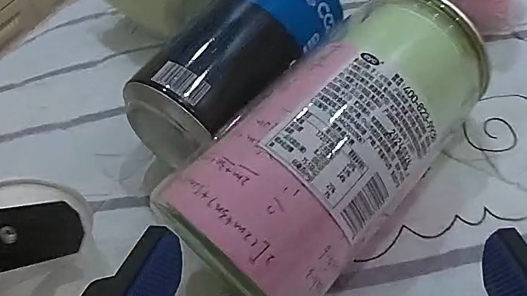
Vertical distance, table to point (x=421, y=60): 0.055m
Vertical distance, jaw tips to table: 0.047m
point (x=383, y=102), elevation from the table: 0.055m
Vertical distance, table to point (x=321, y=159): 0.055m
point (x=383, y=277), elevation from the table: 0.000m
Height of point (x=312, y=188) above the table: 0.053m
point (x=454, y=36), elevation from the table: 0.053m
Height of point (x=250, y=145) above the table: 0.060m
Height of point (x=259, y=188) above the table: 0.058m
